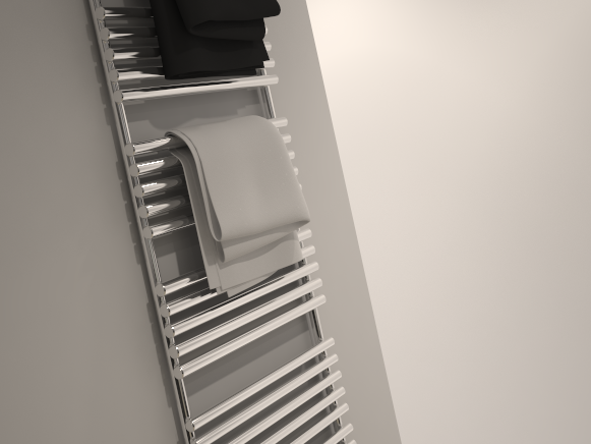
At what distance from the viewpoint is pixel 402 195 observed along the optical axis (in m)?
3.48

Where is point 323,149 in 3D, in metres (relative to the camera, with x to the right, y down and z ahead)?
(0.06, -0.17, 2.04)

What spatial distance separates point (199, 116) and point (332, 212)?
473 millimetres

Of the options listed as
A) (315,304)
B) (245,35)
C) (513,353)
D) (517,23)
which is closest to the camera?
(245,35)

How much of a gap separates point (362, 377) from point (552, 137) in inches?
57.3

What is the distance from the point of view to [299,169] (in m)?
1.94

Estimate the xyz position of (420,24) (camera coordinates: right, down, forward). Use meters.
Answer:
(0.46, -0.73, 3.30)

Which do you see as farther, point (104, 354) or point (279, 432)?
point (279, 432)

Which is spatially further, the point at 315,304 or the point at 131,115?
the point at 315,304

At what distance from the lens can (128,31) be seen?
1477mm

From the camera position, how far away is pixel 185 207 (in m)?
1.56

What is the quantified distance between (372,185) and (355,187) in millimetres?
77

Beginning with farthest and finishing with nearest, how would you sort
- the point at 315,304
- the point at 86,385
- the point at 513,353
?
the point at 513,353 > the point at 315,304 > the point at 86,385

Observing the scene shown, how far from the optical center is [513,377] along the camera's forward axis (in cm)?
338

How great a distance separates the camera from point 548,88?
3106 mm

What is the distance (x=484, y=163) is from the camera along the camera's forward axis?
328 cm

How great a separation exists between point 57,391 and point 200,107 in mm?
610

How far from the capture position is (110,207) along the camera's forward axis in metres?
1.46

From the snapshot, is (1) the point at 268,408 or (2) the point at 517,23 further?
(2) the point at 517,23

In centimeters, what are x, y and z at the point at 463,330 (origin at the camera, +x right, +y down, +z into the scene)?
(63, 40, 345)

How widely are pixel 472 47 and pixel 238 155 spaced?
1.83m

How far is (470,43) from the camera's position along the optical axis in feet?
10.6

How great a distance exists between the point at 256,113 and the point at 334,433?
0.66 m
